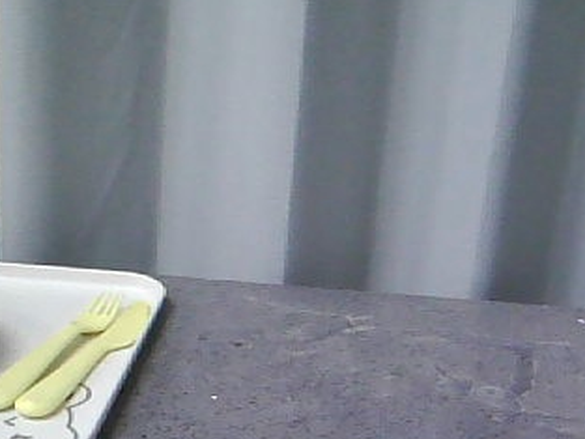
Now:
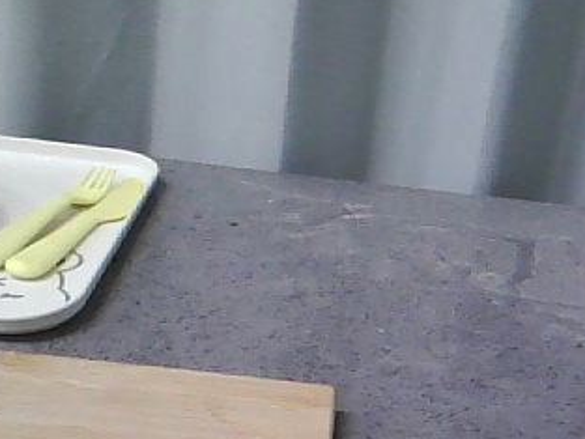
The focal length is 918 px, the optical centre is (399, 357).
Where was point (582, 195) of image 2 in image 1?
[578, 292]
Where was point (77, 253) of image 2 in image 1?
[85, 386]
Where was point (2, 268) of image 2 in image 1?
[12, 407]
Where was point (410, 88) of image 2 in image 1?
[407, 200]
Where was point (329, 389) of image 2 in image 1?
out of view
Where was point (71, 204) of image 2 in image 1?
[80, 333]
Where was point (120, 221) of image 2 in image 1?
[128, 348]
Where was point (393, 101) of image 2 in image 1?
[391, 213]
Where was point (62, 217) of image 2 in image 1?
[71, 348]
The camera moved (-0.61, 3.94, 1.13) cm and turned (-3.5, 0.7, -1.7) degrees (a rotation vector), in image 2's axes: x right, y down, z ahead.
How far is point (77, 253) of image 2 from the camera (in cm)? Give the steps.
Match in image 1: (85, 386)
Lens distortion: small
Corrected for the turn = (85, 386) rotated by (3.5, -0.7, 1.7) degrees = (72, 320)
Shift in y = 320 - 253 = 67 px
Pixels from centre = 320 - 357 = -37 px
Depth = (focal length * move down - pixels from centre * move ahead) / shift = (918 * 3.94 - (-37) * 1.13) / 67 = (3616.92 - (-41.81)) / 67 = 3658.73 / 67 = 54.6 cm
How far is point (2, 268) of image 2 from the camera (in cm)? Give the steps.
Match in image 1: (12, 407)
Lens distortion: small
Corrected for the turn = (12, 407) rotated by (3.5, -0.7, 1.7) degrees = (-1, 339)
Shift in y = 339 - 268 = 71 px
Pixels from centre = 339 - 357 = -18 px
Depth = (focal length * move down - pixels from centre * move ahead) / shift = (918 * 3.94 - (-18) * 1.13) / 71 = (3616.92 - (-20.34)) / 71 = 3637.26 / 71 = 51.2 cm
